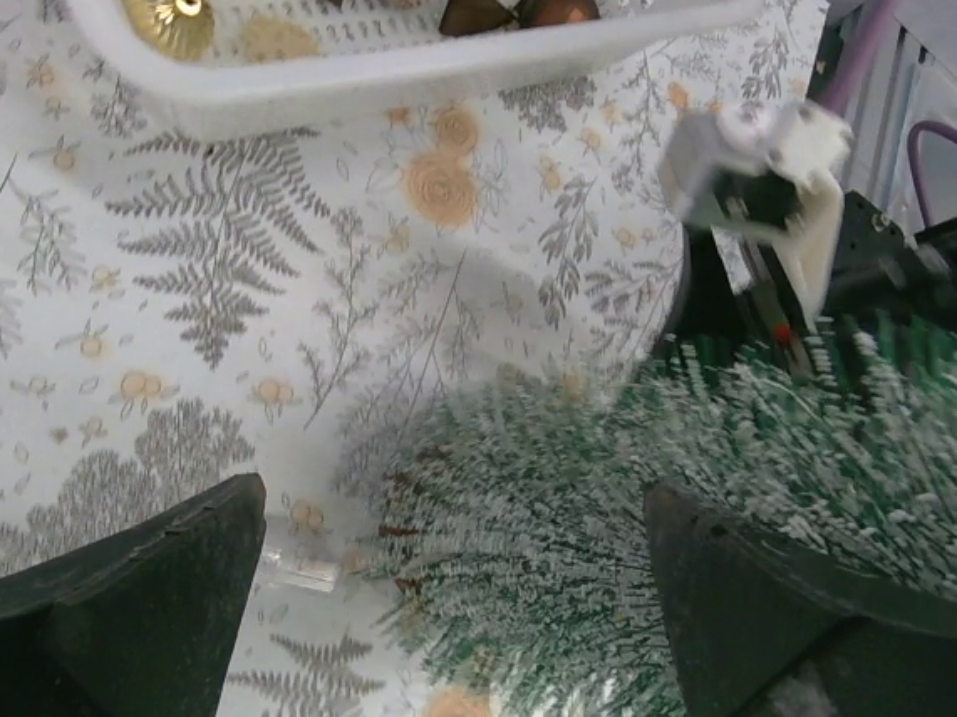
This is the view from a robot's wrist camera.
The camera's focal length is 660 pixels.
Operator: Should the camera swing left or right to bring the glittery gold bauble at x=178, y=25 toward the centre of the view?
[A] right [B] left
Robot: B
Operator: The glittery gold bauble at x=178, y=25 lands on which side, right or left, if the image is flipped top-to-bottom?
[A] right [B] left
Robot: B
